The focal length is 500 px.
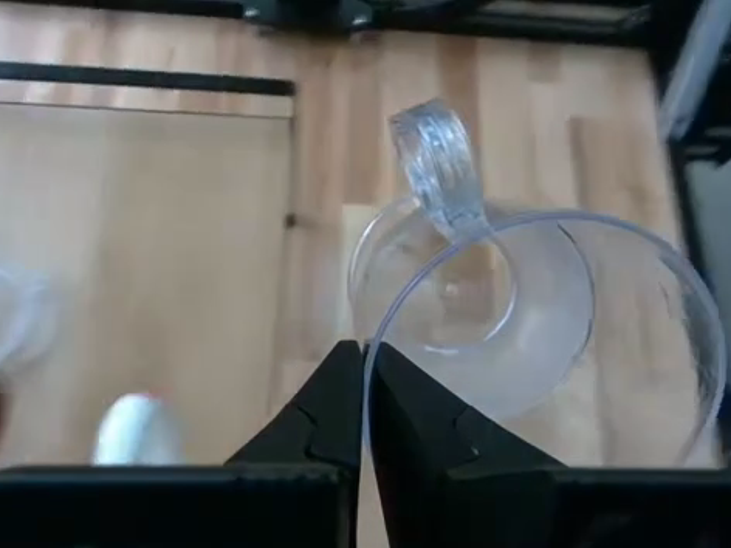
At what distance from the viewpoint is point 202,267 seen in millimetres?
416

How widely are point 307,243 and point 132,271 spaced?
0.15 m

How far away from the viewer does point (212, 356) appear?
0.40 m

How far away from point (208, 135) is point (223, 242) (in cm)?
10.8

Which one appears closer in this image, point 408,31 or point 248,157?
point 248,157

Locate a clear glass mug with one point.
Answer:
(555,313)

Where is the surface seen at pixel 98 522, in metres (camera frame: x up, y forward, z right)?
(-0.017, 0.033, -0.018)

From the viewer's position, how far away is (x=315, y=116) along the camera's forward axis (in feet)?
1.57

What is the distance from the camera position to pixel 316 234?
0.44m

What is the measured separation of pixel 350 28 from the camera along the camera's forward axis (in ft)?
1.67

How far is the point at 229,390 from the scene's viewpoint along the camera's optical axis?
1.273ft

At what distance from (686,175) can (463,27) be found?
0.26 metres

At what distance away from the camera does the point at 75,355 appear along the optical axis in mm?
380

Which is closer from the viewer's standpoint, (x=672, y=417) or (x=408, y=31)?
(x=672, y=417)

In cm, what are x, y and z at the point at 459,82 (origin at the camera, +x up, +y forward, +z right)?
(19.1, 51.2, 9.2)

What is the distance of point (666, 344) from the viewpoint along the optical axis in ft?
1.46

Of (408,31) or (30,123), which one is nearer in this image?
(30,123)

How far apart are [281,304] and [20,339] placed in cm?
21.1
